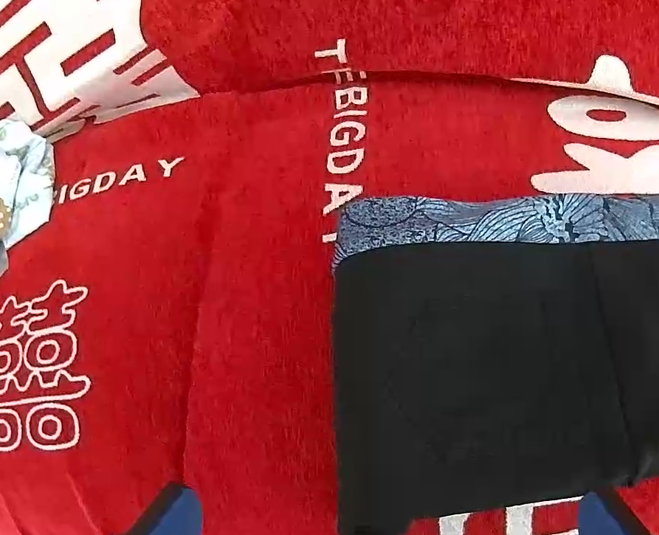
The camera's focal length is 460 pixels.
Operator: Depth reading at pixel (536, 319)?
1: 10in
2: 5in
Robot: 1
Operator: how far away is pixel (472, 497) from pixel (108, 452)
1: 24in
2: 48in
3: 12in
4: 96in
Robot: 3
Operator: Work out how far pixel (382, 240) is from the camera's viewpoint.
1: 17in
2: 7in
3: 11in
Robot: 3
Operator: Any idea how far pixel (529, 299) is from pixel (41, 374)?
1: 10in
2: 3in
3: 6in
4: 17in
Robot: 4
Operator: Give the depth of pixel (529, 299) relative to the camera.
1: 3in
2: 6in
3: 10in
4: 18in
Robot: 3
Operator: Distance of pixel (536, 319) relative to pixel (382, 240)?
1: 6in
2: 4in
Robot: 2
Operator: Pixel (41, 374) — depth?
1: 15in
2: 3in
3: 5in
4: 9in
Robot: 1
